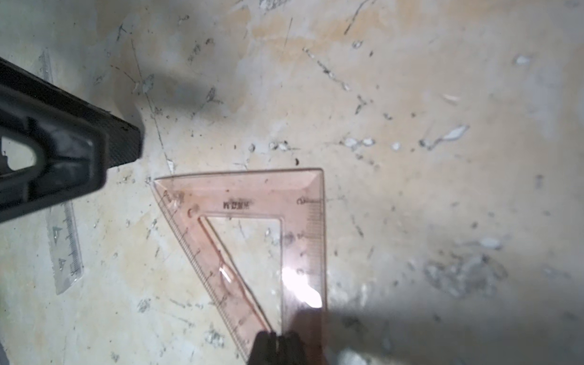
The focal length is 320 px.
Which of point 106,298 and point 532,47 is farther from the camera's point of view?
point 106,298

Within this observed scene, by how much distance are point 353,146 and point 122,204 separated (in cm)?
12.1

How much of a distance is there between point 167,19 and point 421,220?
0.432 feet

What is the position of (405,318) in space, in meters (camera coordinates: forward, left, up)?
(0.085, -0.029, -0.033)

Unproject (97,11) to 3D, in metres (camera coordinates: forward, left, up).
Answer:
(0.174, 0.113, 0.093)

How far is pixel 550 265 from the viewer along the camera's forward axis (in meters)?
0.07

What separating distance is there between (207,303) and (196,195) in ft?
0.13

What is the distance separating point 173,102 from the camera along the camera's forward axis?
5.30 inches

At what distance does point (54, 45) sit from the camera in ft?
0.67

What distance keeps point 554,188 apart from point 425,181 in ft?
0.08

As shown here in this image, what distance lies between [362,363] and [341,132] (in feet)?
0.20

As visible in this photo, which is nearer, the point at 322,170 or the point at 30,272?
the point at 322,170

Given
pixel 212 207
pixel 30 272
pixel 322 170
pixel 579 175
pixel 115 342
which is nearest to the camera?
pixel 579 175

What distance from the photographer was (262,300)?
107 millimetres

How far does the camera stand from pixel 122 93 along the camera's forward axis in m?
0.16

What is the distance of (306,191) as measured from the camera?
100 millimetres

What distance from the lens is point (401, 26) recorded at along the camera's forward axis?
8.7 cm

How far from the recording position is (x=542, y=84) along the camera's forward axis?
7.2 cm

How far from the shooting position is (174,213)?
0.13 m

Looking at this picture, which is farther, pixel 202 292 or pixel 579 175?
pixel 202 292

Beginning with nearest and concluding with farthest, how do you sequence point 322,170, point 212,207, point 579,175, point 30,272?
point 579,175 → point 322,170 → point 212,207 → point 30,272

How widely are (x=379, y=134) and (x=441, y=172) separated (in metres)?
0.02

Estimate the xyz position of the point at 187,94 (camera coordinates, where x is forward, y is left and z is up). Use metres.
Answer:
(0.130, 0.044, 0.035)
